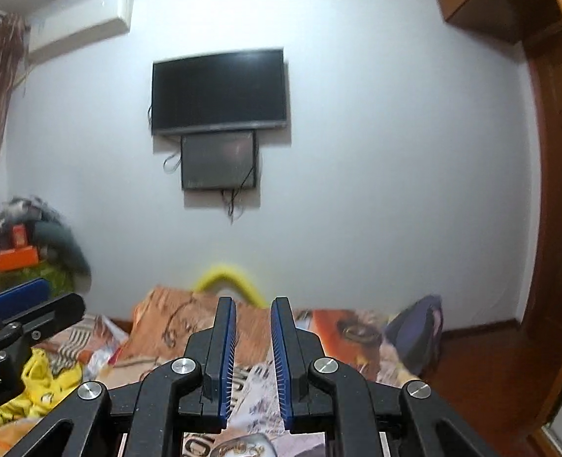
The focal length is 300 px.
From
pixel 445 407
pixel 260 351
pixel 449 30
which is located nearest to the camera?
pixel 445 407

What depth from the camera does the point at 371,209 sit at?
5.184ft

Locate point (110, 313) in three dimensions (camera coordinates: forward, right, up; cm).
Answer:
(167.9, -108.5, -55.3)

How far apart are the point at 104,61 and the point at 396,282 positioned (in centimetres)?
222.2

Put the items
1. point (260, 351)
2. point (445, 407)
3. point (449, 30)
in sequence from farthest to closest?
point (449, 30), point (260, 351), point (445, 407)

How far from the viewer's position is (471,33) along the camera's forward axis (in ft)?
4.656

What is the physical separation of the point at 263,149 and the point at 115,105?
934 millimetres

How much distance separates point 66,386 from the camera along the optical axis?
0.542 meters

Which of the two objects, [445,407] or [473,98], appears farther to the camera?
[473,98]

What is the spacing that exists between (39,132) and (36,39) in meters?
0.720

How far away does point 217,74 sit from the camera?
1.423 metres

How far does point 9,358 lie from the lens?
0.079 metres

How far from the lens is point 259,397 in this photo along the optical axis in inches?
20.22

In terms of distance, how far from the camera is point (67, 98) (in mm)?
1493

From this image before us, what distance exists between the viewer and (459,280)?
5.370ft

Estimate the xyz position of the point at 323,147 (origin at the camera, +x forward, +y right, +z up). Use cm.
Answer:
(154.2, 22.4, 41.7)

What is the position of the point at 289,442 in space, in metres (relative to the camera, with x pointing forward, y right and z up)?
(0.408, 0.024, -0.348)

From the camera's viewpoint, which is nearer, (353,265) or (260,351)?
(260,351)

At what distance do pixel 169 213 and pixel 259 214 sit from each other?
502 mm

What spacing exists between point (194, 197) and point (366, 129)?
3.275ft

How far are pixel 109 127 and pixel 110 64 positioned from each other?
42.6 cm

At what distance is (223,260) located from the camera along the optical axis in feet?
5.333

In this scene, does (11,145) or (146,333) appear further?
(11,145)
